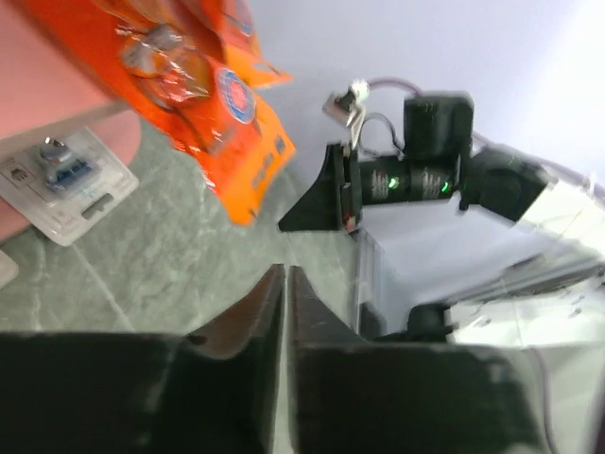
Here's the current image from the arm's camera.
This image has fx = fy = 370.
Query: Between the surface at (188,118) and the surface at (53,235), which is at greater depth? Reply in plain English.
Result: Of the surface at (188,118) and the surface at (53,235), the more distant from the viewpoint is the surface at (53,235).
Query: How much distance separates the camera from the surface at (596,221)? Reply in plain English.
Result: The z-distance from the camera to the surface at (596,221) is 38.3 centimeters.
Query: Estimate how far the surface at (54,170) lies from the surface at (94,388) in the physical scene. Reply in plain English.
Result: The vector from the surface at (94,388) to the surface at (54,170) has a length of 31.3 centimeters.
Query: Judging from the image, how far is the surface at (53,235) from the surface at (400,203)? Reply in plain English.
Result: A straight line from the surface at (53,235) to the surface at (400,203) would be 33.9 centimeters long.
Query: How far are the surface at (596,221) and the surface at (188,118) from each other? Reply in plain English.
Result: A string stretched from the surface at (596,221) to the surface at (188,118) would measure 42.6 centimeters.
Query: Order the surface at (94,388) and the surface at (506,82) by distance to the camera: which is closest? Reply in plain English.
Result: The surface at (94,388) and the surface at (506,82) differ in depth, and the closer of them is the surface at (94,388).
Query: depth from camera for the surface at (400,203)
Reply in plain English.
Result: The depth of the surface at (400,203) is 43.0 centimeters.
